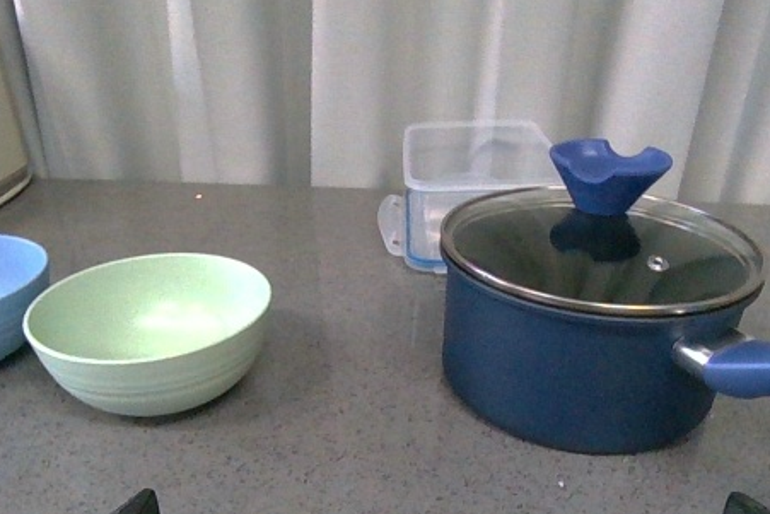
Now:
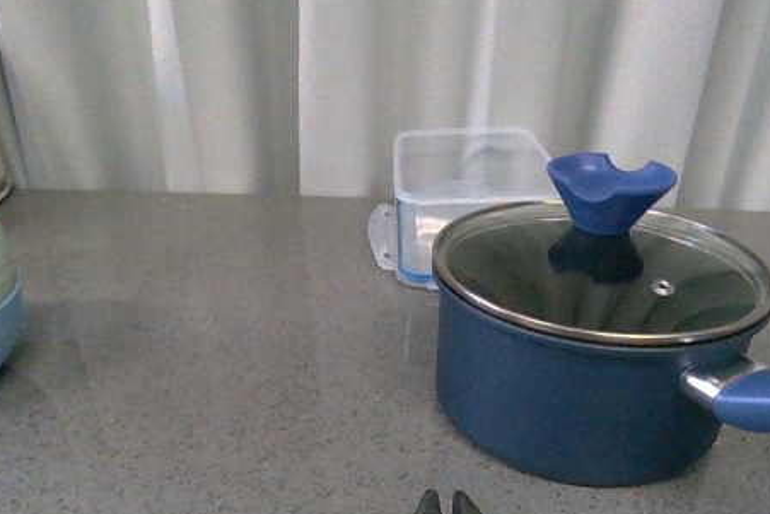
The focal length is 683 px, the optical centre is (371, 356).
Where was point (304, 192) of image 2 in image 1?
[316, 182]
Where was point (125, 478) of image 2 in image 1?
[148, 442]
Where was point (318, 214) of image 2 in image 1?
[329, 204]
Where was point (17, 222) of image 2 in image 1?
[38, 210]
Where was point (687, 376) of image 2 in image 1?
[679, 346]
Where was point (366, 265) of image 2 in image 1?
[375, 251]
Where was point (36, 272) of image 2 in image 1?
[58, 256]
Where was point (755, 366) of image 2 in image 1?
[745, 337]
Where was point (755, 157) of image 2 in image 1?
[756, 152]
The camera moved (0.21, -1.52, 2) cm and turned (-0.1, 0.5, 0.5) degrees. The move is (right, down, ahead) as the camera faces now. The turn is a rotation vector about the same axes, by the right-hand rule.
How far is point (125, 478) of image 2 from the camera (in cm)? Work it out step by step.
Match in image 1: (148, 442)
Lens distortion: small
Corrected for the turn = (148, 442) rotated by (0.1, -0.5, -0.5) degrees = (142, 443)
Disparity in y = 443 - 478 = -35 px
Pixels from centre = 443 - 356 = 87 px
Depth = (focal length * move down - pixels from centre * move ahead) / disparity = (683 * (-1.52) - 87 * 2) / (-35) = (-1038.16 - 174) / (-35) = -1212.16 / (-35) = 34.6 cm
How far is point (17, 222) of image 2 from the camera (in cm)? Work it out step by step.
Match in image 1: (38, 210)
Lens distortion: small
Corrected for the turn = (38, 210) rotated by (0.1, -0.5, -0.5) degrees = (29, 211)
Disparity in x = 29 - 17 = 12 px
Pixels from centre = 29 - 371 = -342 px
Depth = (focal length * move right - pixels from centre * move ahead) / disparity = (683 * 0.21 - (-342) * 2) / 12 = (143.43 - (-684)) / 12 = 827.43 / 12 = 69.0 cm
